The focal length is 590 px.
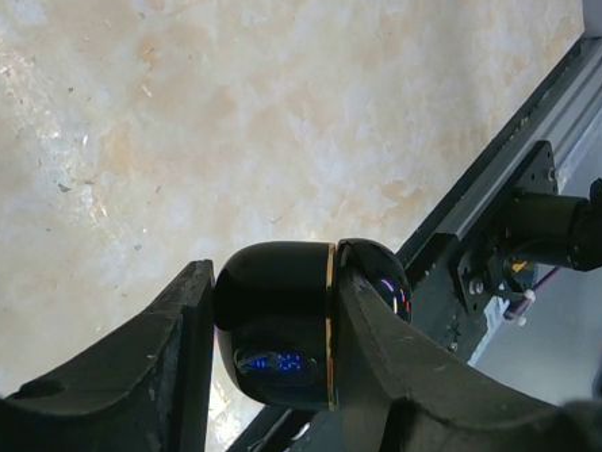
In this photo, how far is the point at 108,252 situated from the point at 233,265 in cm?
13.7

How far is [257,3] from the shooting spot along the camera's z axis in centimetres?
30.0

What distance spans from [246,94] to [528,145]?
360mm

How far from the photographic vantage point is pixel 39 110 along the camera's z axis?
0.23m

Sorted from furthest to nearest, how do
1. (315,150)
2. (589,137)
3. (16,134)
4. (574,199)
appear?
1. (589,137)
2. (574,199)
3. (315,150)
4. (16,134)

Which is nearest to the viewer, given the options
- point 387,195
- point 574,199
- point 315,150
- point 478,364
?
point 315,150

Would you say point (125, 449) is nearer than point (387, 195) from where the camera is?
Yes

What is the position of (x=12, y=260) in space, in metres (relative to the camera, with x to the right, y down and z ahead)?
(-0.114, 0.014, 0.226)

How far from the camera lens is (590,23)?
27.53 inches

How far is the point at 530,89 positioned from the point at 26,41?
18.80 inches

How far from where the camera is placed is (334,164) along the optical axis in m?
0.36

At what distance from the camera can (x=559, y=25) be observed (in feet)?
1.95

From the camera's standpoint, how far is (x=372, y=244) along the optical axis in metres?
0.15

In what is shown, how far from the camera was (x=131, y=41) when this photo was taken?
0.25m

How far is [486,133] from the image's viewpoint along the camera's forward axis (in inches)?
20.01

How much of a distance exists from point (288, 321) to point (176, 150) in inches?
6.48

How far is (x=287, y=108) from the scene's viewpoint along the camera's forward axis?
32.7 cm

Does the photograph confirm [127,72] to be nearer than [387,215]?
Yes

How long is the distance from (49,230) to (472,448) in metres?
0.22

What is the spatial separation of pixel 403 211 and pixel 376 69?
0.11m

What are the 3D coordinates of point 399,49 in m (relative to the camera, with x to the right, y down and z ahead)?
(0.067, -0.120, 0.397)

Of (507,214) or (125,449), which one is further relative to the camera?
(507,214)

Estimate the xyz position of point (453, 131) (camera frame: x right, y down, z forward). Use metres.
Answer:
(0.120, -0.075, 0.465)
